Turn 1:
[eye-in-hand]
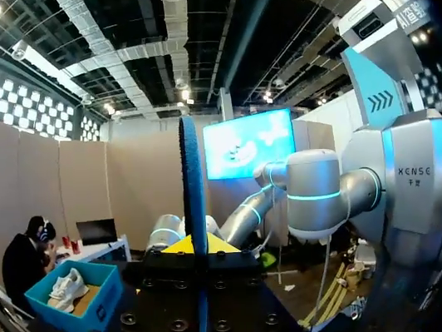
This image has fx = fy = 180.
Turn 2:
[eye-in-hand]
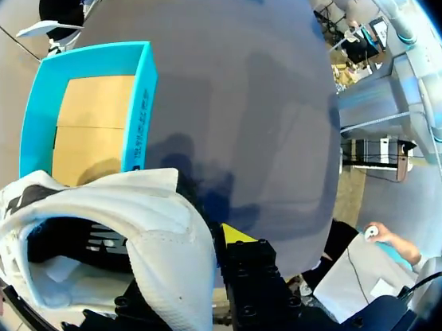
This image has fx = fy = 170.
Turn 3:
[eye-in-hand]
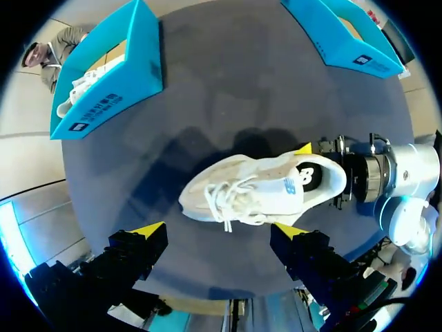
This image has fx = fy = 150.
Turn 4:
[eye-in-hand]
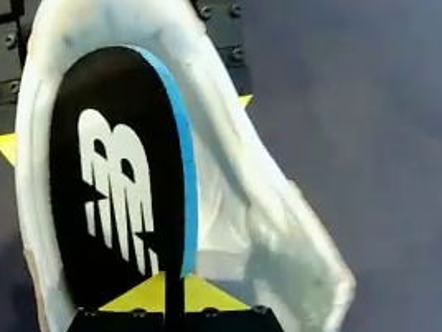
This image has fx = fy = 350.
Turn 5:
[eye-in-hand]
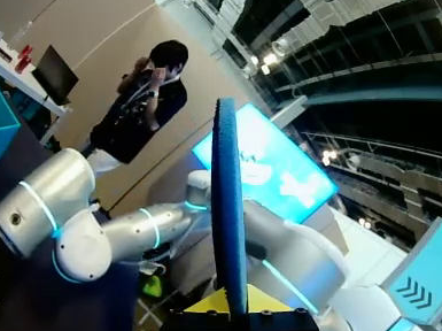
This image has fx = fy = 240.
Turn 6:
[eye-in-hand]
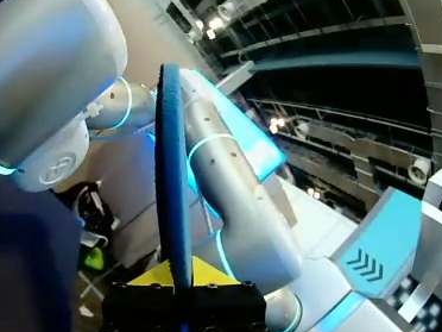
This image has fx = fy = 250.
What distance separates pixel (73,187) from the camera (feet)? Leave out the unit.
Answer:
5.5
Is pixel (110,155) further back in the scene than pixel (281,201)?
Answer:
No
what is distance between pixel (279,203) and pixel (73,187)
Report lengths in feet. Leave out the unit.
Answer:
6.8
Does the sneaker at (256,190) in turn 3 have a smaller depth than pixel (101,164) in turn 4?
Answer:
No
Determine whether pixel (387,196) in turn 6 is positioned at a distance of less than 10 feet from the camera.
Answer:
Yes
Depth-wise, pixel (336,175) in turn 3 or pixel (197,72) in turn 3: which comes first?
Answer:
pixel (336,175) in turn 3
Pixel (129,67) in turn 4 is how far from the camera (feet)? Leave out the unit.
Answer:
0.3
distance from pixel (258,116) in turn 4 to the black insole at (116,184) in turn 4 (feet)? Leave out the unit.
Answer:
0.4
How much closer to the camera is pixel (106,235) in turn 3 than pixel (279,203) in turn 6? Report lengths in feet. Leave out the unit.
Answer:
7.7
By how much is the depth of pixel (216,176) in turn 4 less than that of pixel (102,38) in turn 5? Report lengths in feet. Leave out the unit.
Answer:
6.7
